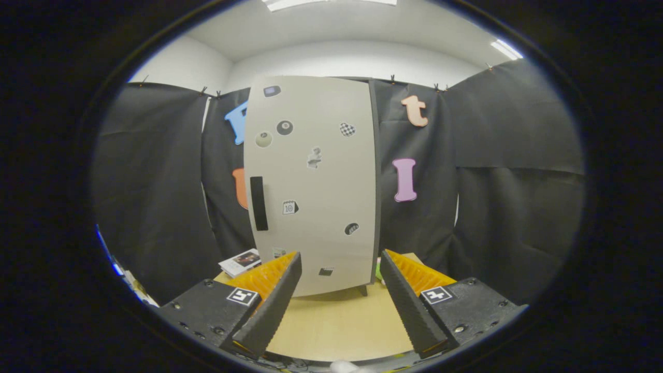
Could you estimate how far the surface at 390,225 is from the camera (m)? approx. 1.085 m
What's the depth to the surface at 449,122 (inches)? approx. 37.7 in
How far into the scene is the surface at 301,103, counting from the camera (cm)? approx. 36.2 cm
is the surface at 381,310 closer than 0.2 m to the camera no
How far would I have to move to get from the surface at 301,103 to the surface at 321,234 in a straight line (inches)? approx. 15.2 in
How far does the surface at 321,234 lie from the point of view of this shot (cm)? approx. 42.6 cm
